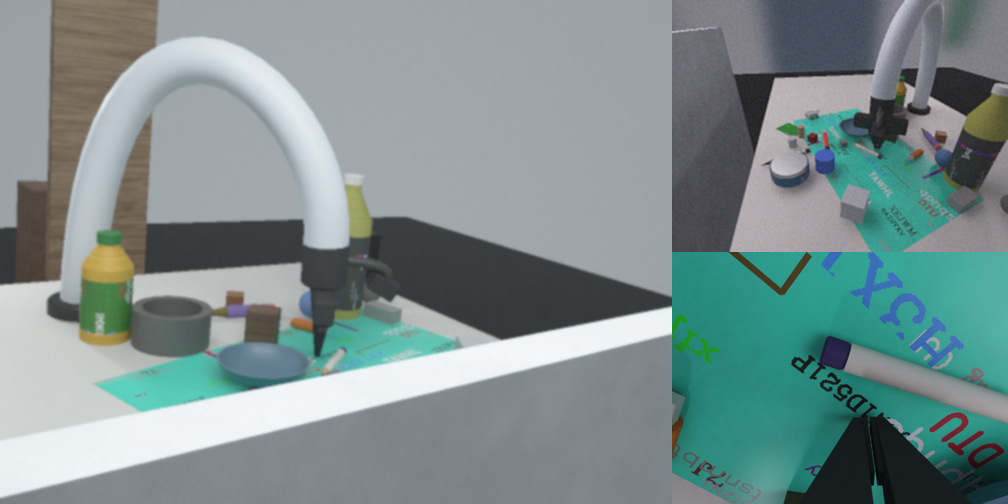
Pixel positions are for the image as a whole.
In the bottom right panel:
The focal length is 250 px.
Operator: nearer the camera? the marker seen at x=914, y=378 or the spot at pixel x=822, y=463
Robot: marker seen at x=914, y=378
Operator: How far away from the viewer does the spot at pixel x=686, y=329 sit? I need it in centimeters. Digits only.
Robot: 9.6
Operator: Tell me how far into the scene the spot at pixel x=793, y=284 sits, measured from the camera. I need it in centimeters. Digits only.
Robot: 8.6
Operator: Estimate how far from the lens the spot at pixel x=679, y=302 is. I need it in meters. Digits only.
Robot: 0.091
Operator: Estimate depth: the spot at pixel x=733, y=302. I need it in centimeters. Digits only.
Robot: 9.0
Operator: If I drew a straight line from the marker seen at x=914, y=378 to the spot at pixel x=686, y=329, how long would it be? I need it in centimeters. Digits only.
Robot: 8.9
